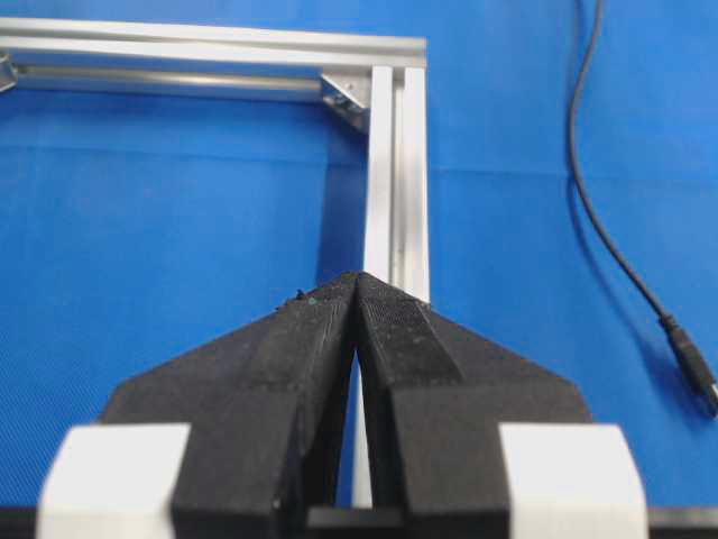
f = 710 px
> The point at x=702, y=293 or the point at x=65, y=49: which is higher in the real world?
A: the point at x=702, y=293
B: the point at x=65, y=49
B
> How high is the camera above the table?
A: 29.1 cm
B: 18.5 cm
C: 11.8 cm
A
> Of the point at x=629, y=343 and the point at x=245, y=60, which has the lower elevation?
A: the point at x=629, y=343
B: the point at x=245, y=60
A
